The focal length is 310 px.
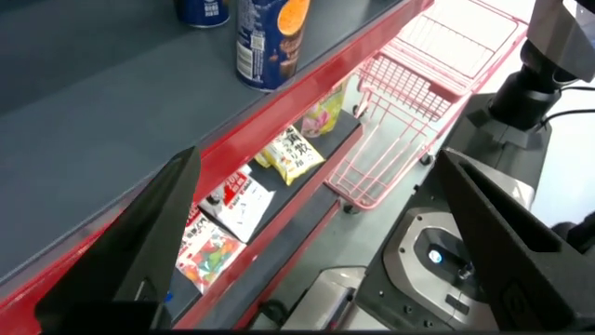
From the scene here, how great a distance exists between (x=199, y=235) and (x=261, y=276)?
0.478m

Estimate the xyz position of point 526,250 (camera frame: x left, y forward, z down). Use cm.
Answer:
(-5.9, 7.8, 2.0)

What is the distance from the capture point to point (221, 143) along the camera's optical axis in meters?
0.281

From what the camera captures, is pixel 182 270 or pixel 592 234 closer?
pixel 592 234

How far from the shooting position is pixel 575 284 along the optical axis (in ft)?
0.229

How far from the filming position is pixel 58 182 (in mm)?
235

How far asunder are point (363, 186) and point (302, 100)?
1077 mm

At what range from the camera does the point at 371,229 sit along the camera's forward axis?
1349mm

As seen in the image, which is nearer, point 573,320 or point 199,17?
point 573,320

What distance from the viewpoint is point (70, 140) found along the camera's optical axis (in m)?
0.258

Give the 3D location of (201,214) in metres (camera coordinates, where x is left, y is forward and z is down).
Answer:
(0.196, 0.625, 0.083)

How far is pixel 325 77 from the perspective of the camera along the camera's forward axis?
1.239ft

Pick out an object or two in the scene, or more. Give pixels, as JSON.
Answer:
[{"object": "pink wire cart", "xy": [408, 121]}]

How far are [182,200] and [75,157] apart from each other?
0.667ft

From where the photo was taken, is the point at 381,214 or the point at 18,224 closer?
the point at 18,224

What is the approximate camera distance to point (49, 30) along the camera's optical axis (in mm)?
334

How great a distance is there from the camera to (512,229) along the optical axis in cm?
8.4

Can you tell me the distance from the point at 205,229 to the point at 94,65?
38.5cm
